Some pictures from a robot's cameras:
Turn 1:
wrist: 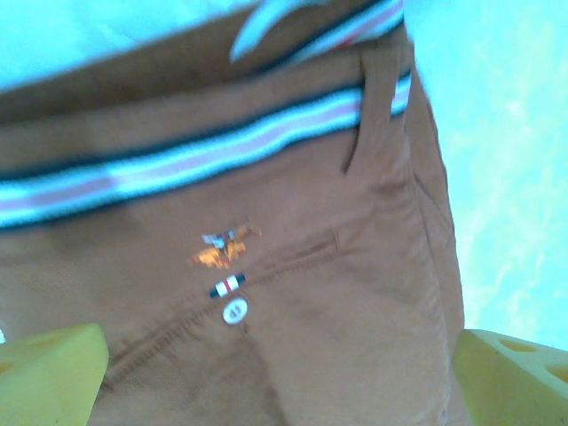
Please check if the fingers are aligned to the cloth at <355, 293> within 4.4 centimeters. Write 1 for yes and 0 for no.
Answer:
0
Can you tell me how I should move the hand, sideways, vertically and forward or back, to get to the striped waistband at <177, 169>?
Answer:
4.9 centimeters to the left, 1.9 centimeters up and 9.0 centimeters forward
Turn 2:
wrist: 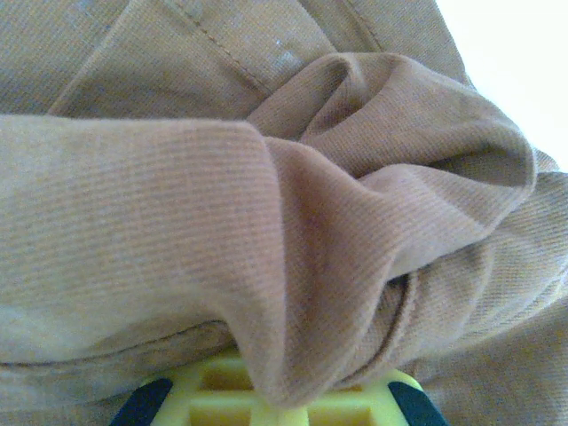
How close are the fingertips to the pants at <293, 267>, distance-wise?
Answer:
Around 4.0 centimeters
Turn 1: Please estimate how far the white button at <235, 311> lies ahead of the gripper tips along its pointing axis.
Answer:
Around 9.6 centimeters
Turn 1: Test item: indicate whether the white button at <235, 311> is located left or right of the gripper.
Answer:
Left
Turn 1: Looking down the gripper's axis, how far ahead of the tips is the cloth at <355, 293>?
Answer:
Around 12.9 centimeters
